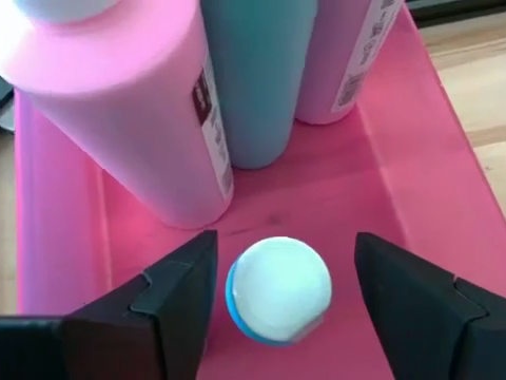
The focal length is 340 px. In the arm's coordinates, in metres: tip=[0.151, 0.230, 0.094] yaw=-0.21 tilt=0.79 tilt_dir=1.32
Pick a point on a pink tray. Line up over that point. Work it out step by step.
Pink tray: pixel (412, 158)
Where the gripper would land: (287, 252)
Offset right in the picture ≈ 0.075 m
Offset up in the picture ≈ 0.063 m
Picture right, in the arm's axes = (cos(yaw), sin(yaw)) = (cos(-0.21), sin(-0.21)) = (0.978, -0.208)
Picture up, in the arm's axes = (-sin(yaw), cos(yaw)) = (0.208, 0.978)
Move = offset right * picture right + offset up * picture up = 0.075 * (0.978, -0.208) + 0.063 * (0.208, 0.978) = (0.086, 0.046) m
New position = tip + move = (0.151, 0.230) + (0.086, 0.046) = (0.237, 0.276) m
Length of the move = sqrt(0.086^2 + 0.046^2) = 0.098 m
Already lined up (within 0.02 m)? 0.098 >= 0.02, so no
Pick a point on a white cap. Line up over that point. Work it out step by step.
White cap: pixel (278, 287)
Where the gripper would land: (287, 252)
Offset right in the picture ≈ -0.005 m
Offset up in the picture ≈ -0.015 m
Picture right, in the arm's axes = (cos(yaw), sin(yaw)) = (cos(-0.21), sin(-0.21)) = (0.978, -0.208)
Picture up, in the arm's axes = (-sin(yaw), cos(yaw)) = (0.208, 0.978)
Move = offset right * picture right + offset up * picture up = -0.005 * (0.978, -0.208) + (-0.015) * (0.208, 0.978) = (-0.008, -0.014) m
New position = tip + move = (0.151, 0.230) + (-0.008, -0.014) = (0.143, 0.216) m
Length of the move = sqrt((-0.008)^2 + (-0.014)^2) = 0.016 m
Already lined up (within 0.02 m)? 0.016 < 0.02, so yes
